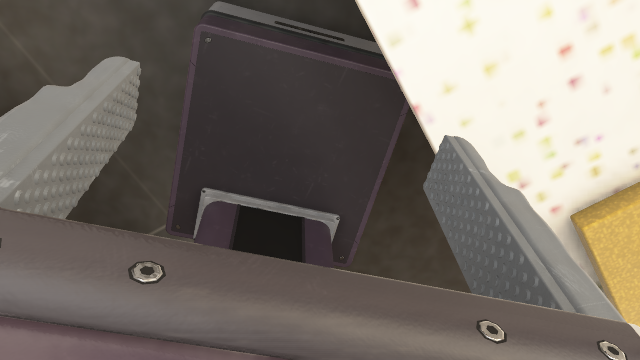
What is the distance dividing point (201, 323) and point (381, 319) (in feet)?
0.082

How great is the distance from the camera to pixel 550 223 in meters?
0.351

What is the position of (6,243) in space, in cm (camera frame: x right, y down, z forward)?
(-4.0, 0.8, 6.5)

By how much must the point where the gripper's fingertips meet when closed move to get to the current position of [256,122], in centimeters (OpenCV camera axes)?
(-10.4, -8.5, 71.8)

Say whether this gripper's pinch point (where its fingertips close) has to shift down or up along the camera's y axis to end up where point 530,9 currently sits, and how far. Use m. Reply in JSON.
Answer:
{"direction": "up", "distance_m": 0.077}

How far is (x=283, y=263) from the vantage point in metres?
0.076

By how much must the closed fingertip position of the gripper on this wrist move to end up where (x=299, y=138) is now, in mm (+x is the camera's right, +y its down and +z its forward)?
(-28, -58, 736)

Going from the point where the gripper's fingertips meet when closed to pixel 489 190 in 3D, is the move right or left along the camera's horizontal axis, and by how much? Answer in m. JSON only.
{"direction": "right", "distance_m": 0.061}

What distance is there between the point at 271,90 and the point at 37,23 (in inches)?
21.72

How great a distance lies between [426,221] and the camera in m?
1.313

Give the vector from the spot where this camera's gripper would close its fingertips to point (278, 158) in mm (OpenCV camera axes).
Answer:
(-68, -22, 754)

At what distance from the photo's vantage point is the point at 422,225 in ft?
4.327

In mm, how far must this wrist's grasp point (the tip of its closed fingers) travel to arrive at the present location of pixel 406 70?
133

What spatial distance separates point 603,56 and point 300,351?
0.991 feet

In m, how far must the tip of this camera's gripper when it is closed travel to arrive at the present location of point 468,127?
0.165

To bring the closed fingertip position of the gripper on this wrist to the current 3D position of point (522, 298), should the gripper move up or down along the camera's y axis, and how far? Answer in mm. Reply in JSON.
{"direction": "down", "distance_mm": 47}

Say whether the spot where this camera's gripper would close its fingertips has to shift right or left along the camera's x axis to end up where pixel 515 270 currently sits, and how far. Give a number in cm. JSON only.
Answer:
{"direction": "right", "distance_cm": 5.9}

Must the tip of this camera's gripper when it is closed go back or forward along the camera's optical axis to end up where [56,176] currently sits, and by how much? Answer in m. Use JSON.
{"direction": "back", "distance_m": 0.073}

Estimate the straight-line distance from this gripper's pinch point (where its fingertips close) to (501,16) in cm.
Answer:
16.5

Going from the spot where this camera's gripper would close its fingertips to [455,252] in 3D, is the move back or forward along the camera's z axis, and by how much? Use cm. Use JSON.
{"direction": "back", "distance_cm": 2.7}
